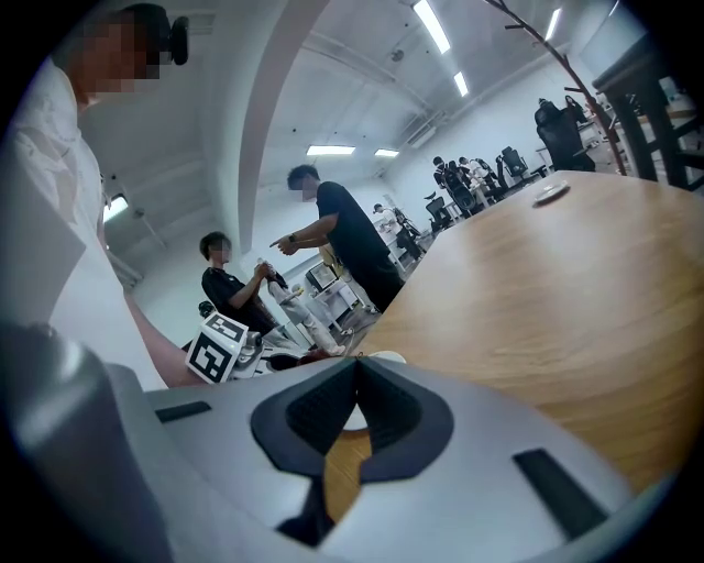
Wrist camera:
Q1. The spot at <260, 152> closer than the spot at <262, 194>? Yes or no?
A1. Yes.

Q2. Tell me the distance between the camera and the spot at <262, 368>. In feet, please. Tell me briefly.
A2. Close to 0.6ft.

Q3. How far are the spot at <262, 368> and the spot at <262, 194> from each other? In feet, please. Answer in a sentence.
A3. I get 13.0ft.

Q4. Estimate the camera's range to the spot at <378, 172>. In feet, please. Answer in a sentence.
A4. I'd estimate 17.7ft.

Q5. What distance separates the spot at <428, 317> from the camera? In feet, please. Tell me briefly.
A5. Depth: 1.1ft.

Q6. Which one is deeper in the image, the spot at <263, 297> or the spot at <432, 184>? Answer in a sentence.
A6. The spot at <432, 184> is farther.

